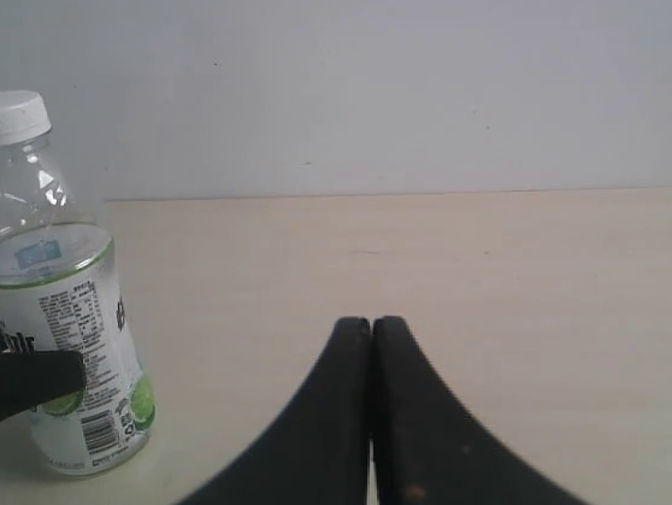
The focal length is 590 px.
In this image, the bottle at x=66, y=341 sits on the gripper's left.
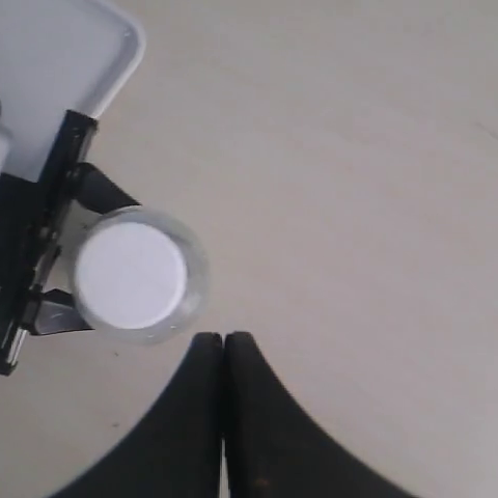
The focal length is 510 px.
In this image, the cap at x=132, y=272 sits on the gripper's left.
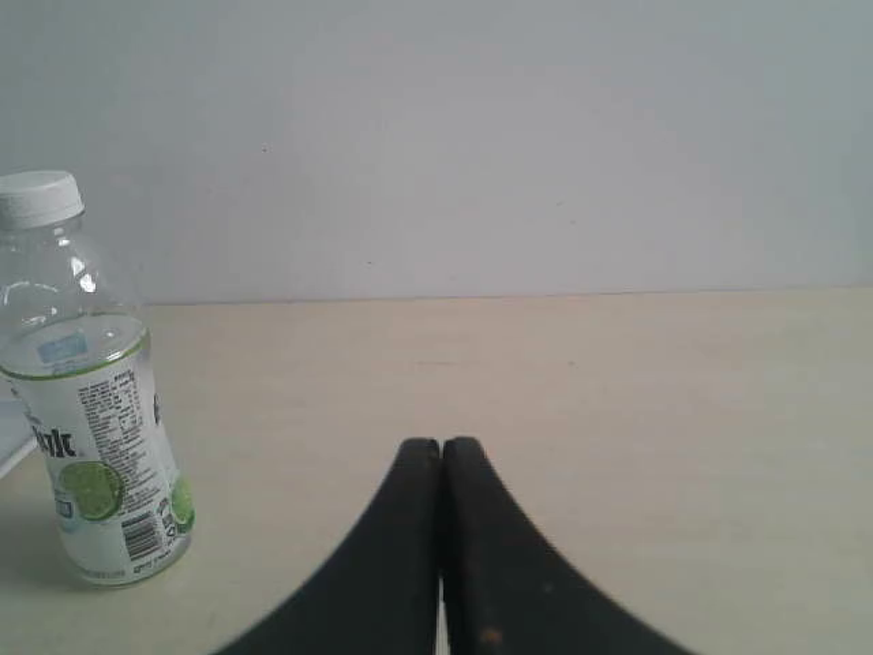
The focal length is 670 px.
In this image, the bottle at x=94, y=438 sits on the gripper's left.
